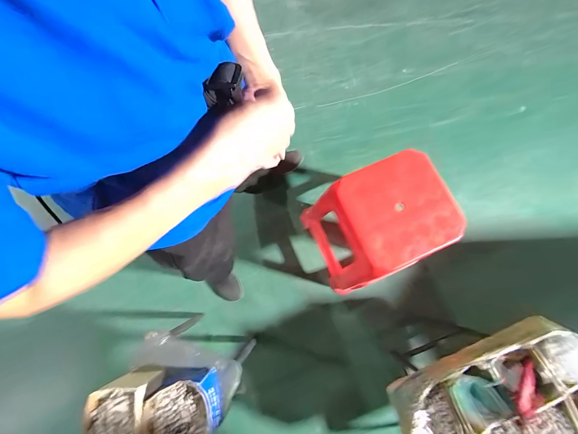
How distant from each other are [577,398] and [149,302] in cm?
147.5

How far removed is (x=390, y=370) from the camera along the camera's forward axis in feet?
3.52

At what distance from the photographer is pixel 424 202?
792mm

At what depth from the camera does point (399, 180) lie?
0.82 m

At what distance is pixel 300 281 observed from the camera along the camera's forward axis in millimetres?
1170

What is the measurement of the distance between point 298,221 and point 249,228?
0.22 meters

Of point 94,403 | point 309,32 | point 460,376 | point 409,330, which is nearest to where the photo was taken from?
point 94,403

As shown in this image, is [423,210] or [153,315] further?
[153,315]

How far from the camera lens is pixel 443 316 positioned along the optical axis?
1.14 m

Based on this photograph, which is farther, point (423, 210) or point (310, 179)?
point (310, 179)

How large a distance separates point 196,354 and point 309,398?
1.612ft

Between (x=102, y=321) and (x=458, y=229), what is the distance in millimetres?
1425

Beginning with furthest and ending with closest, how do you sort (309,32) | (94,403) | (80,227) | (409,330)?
(309,32) > (409,330) > (94,403) > (80,227)

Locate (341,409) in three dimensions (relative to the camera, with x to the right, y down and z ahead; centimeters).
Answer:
(20.2, 74.4, 107.2)

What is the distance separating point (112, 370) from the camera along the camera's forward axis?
114.7 centimetres

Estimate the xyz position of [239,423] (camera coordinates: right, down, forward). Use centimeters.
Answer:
(-20.6, 85.3, 114.7)

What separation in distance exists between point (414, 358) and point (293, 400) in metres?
0.52

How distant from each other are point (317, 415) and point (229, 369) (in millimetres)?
602

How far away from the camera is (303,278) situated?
46.21 inches

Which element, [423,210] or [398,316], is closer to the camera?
[423,210]

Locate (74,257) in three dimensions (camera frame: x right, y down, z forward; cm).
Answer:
(-18.0, 3.4, 23.2)

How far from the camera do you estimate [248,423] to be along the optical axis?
3.749ft

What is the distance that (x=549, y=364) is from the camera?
68.9 cm
